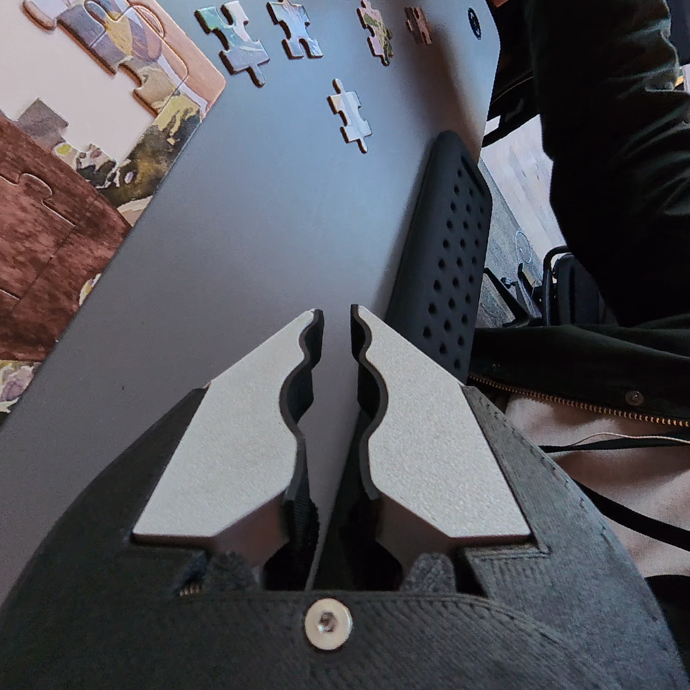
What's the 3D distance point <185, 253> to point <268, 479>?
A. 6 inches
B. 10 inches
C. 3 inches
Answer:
A.
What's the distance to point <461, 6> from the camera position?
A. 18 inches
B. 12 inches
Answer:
A.
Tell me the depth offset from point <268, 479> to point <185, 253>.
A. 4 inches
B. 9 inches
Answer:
A.
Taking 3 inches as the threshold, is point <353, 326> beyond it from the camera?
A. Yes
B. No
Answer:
A.
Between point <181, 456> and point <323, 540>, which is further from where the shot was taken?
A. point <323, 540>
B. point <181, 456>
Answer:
A.
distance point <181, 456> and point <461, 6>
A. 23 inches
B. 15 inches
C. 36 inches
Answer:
A.
